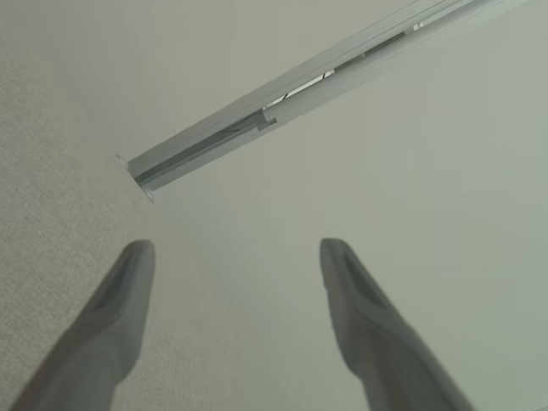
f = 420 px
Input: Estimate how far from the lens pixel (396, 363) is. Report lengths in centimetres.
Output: 7.3
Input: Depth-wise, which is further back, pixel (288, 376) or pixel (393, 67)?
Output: pixel (288, 376)
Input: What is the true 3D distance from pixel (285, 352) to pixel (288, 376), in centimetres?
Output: 7.3
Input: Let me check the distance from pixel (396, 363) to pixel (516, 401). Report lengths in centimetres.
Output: 120.9
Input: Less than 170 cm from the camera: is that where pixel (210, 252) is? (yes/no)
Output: yes
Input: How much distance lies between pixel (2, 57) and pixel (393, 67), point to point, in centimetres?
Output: 55.3
